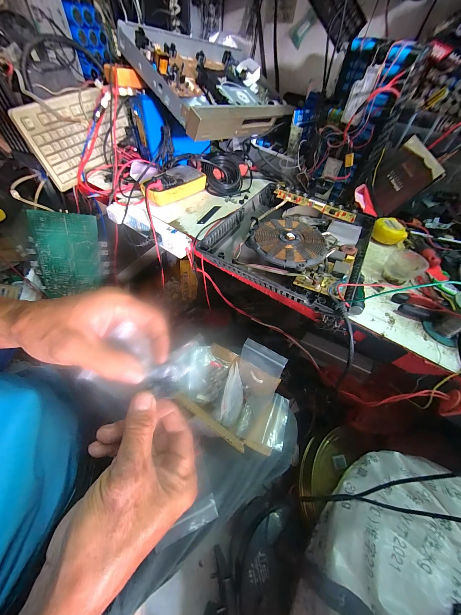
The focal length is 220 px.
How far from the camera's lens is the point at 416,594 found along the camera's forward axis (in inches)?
10.61

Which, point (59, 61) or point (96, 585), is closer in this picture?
point (96, 585)

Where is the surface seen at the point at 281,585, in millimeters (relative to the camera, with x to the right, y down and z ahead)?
(102, 555, 430)

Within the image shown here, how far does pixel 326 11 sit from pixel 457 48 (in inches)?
12.99

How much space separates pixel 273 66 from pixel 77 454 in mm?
1067

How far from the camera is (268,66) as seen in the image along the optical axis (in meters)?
0.669

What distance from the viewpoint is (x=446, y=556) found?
0.287 metres

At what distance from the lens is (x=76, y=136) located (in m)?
0.540

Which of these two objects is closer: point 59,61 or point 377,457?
point 377,457

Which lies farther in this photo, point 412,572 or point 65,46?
point 65,46

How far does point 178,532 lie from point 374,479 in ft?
1.078

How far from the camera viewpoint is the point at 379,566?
0.287 metres

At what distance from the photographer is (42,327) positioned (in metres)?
0.186

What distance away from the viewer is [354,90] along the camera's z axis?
43.8 centimetres

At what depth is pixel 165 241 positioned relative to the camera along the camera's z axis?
0.490 meters

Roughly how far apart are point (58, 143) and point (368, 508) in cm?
95.1

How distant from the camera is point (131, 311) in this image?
0.211m

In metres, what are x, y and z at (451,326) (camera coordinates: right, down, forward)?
(0.348, 0.030, 0.339)

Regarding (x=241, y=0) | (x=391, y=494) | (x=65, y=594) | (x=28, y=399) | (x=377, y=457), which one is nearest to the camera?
(x=65, y=594)

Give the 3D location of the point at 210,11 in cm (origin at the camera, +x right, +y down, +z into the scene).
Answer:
(-5.8, -84.2, 61.3)

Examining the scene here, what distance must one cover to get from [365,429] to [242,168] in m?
0.766

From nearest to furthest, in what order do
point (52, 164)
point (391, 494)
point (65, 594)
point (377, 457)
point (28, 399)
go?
point (65, 594) < point (28, 399) < point (391, 494) < point (377, 457) < point (52, 164)

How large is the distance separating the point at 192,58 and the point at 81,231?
0.551 meters
